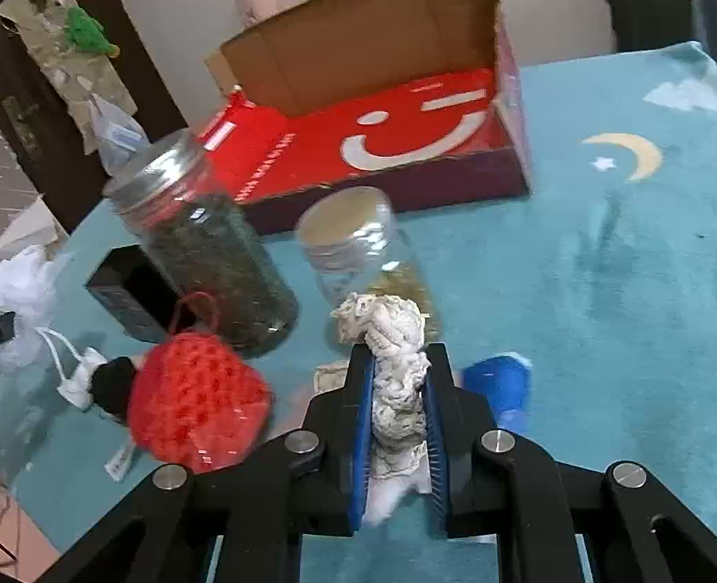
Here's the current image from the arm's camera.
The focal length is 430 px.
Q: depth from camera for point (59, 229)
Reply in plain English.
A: The distance from the camera to point (59, 229) is 121.1 cm.
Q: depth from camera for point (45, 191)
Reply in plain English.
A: The distance from the camera to point (45, 191) is 118.1 cm.
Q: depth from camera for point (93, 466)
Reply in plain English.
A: The distance from the camera to point (93, 466) is 23.8 cm.
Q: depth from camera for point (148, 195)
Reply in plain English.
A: The distance from the camera to point (148, 195) is 17.7 cm.
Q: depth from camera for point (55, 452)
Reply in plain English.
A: The distance from the camera to point (55, 452) is 26.4 cm.
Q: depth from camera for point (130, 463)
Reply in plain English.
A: The distance from the camera to point (130, 463) is 22.6 cm.
